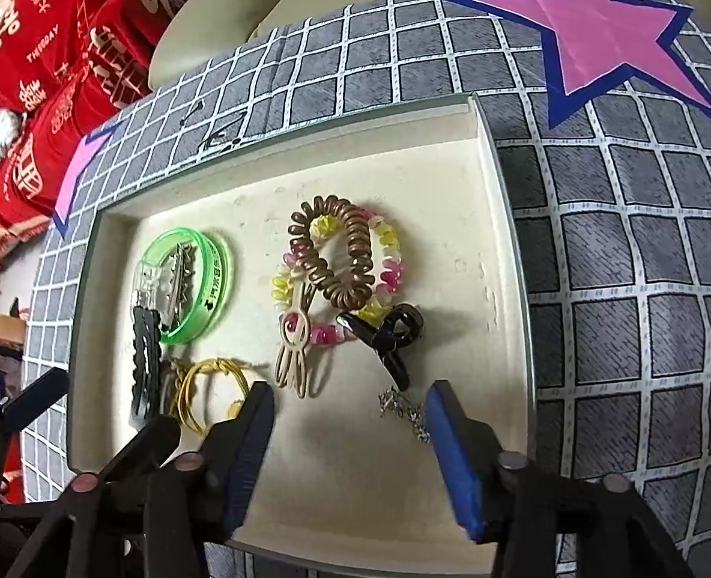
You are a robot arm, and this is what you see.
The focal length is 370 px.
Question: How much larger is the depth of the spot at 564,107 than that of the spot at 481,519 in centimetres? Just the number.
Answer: 10.7

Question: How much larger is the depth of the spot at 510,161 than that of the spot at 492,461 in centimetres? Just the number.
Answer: 9.6

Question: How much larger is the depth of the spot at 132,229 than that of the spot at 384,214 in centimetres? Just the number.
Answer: 7.9

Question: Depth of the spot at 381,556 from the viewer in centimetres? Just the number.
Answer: 12.6

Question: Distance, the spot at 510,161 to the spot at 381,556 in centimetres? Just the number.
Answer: 19.8

